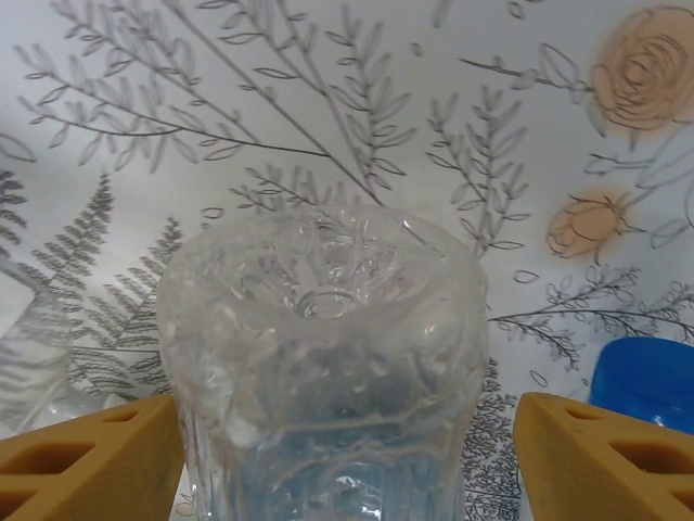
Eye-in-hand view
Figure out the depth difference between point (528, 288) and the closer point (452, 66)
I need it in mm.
26 millimeters
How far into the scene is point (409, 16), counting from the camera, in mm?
92 millimeters
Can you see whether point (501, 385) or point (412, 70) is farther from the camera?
Point (501, 385)
